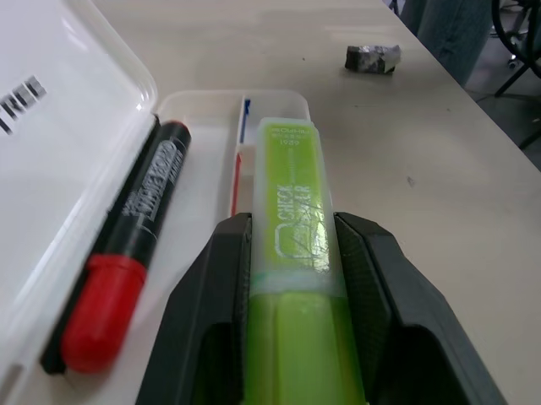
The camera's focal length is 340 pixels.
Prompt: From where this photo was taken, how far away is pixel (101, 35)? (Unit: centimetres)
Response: 18

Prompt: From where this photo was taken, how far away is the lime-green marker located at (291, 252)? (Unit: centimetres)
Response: 9

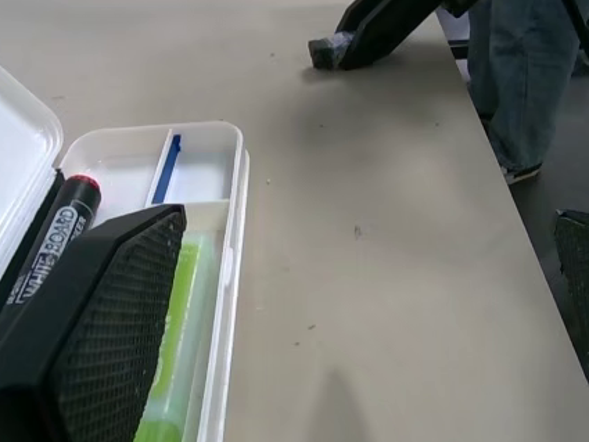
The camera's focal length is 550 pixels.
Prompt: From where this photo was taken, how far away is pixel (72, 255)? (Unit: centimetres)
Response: 8

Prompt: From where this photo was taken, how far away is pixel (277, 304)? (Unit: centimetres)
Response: 21

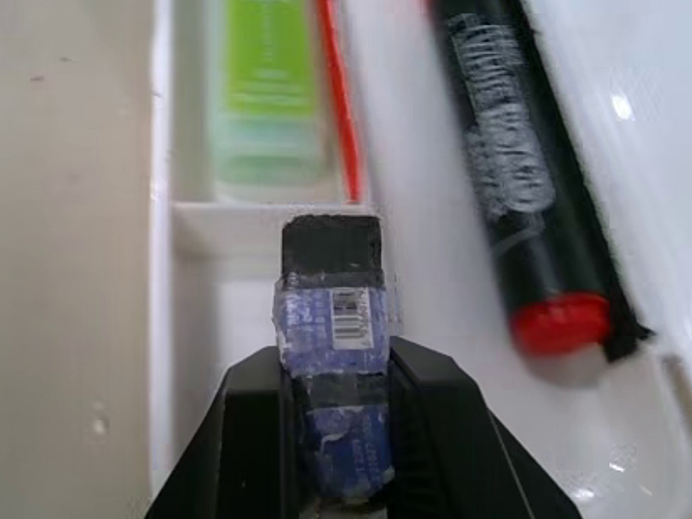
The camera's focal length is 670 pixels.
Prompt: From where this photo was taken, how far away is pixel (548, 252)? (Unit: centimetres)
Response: 13

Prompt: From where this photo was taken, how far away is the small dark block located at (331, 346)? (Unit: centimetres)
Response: 9

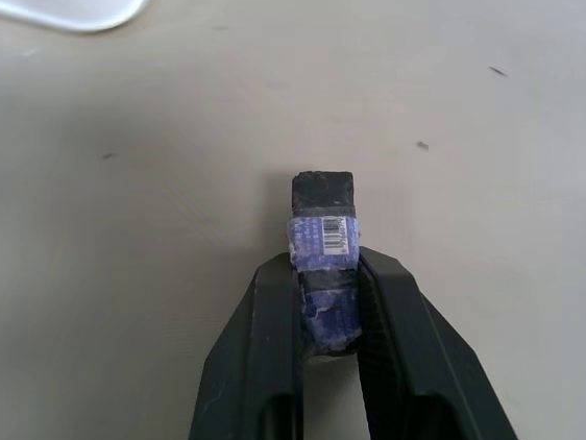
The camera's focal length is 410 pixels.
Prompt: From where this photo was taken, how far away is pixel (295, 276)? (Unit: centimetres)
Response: 8

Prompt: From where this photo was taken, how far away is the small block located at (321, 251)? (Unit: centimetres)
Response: 9

